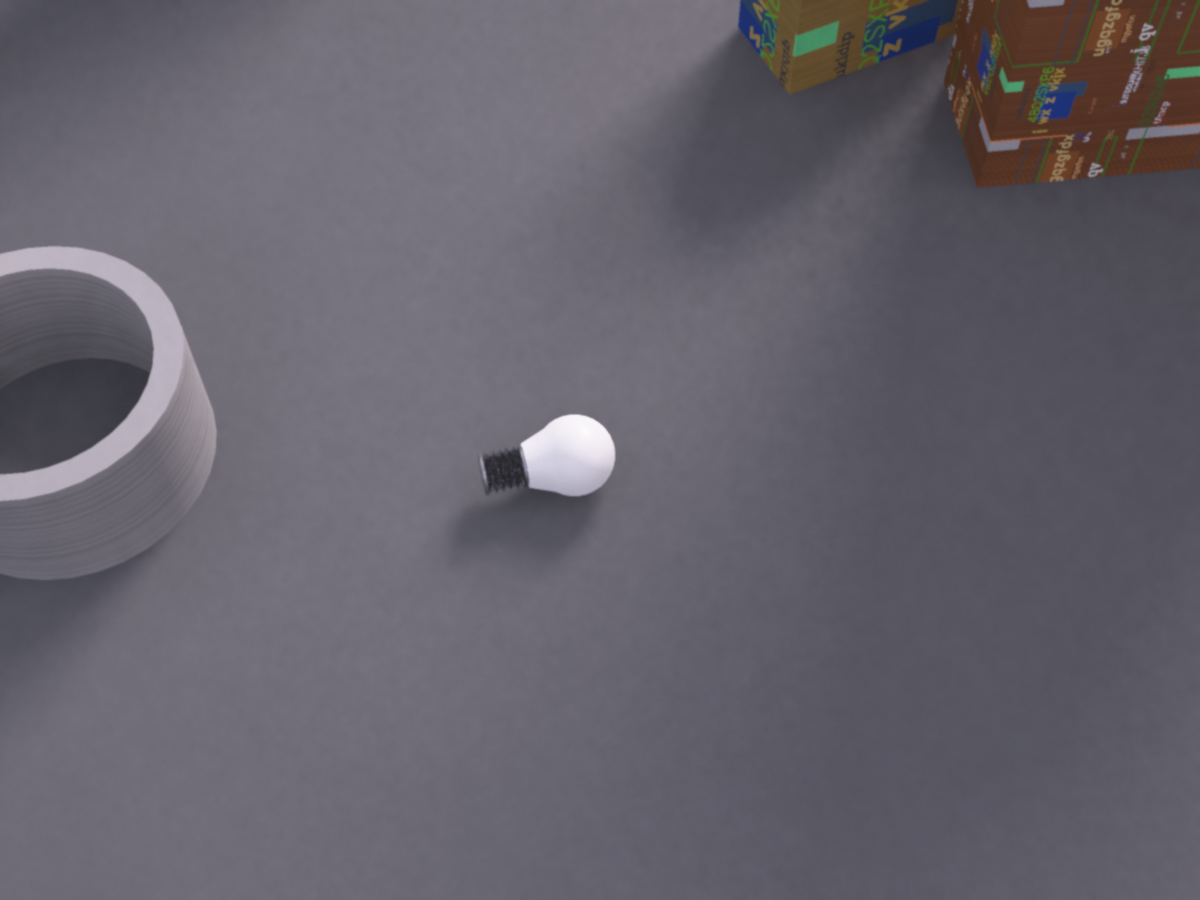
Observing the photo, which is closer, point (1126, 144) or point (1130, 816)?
point (1130, 816)

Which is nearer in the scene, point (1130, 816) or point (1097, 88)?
point (1130, 816)

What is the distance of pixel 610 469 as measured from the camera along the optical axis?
496 mm

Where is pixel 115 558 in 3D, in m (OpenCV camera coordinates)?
(-0.150, 0.034, 0.491)

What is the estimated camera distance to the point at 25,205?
0.57 metres

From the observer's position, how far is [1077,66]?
0.53 meters

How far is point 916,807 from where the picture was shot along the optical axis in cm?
45.1

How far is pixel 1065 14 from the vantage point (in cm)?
50.8

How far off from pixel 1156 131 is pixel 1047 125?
4.2cm

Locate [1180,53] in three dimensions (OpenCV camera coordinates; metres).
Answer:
(0.194, -0.132, 0.529)

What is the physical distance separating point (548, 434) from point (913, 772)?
0.489 ft

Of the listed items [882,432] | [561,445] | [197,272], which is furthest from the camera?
[197,272]

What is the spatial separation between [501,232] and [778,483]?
14.0cm

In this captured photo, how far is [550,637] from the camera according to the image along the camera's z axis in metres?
0.48

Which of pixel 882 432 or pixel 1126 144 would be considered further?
pixel 1126 144

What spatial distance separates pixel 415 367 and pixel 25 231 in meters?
0.16

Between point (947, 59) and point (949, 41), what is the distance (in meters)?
0.01

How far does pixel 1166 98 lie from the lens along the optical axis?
0.55m

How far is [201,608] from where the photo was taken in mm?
486

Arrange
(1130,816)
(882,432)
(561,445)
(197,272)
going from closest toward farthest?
(1130,816), (561,445), (882,432), (197,272)

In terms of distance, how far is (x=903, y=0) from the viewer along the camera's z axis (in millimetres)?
587

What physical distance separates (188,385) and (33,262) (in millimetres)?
67

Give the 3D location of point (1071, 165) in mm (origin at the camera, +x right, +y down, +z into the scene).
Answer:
(170, -103, 571)
